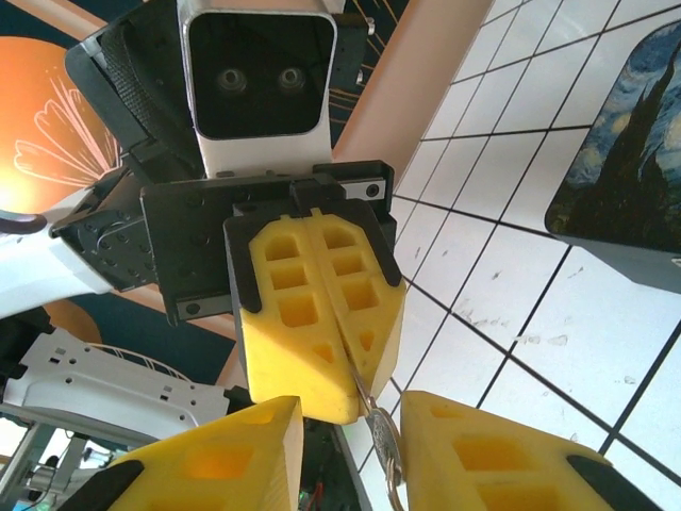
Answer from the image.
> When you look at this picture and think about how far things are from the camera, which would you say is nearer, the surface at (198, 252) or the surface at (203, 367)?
The surface at (198, 252)
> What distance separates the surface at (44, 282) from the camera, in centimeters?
27.2 centimetres
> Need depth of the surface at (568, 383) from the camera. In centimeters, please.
27.2 centimetres
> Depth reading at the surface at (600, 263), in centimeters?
29.0 centimetres
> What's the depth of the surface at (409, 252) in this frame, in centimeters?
55.5 centimetres
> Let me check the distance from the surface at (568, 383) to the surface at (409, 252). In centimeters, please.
30.3 centimetres
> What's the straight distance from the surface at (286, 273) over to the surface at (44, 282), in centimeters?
23.0 centimetres
